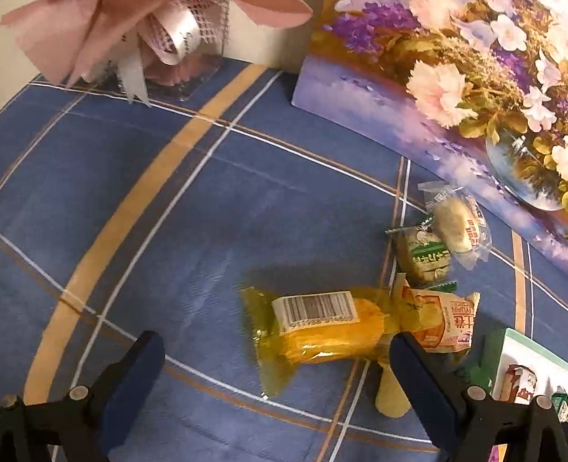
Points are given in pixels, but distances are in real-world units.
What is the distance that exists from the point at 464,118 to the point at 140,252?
0.35 metres

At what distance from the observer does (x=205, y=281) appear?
0.20m

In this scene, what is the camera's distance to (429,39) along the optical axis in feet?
0.68

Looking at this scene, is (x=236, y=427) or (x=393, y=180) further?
(x=393, y=180)

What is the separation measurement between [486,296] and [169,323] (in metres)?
0.32

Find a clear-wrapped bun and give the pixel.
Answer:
(457, 223)

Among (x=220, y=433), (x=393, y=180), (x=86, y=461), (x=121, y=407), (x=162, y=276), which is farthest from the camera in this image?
(x=393, y=180)

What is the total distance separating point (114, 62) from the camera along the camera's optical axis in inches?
8.19

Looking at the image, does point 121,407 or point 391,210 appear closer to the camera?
point 121,407

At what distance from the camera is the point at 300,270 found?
223 millimetres

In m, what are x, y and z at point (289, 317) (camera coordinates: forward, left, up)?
(0.165, -0.003, -0.052)

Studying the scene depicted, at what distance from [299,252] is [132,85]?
24.2 cm

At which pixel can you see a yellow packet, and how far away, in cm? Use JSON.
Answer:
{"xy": [318, 330], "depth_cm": 15.9}

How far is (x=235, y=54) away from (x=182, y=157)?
0.22m

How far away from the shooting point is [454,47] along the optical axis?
20.2 centimetres

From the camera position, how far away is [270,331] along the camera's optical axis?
17.0 centimetres

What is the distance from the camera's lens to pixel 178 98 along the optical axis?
300 millimetres

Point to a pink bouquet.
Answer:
(149, 1)

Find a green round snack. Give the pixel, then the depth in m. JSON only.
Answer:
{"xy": [425, 254], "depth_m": 0.228}

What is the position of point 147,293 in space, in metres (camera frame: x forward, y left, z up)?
(0.191, 0.104, -0.046)

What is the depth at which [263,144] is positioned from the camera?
28.2cm

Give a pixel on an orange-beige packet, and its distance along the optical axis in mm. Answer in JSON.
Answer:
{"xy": [441, 321], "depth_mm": 179}
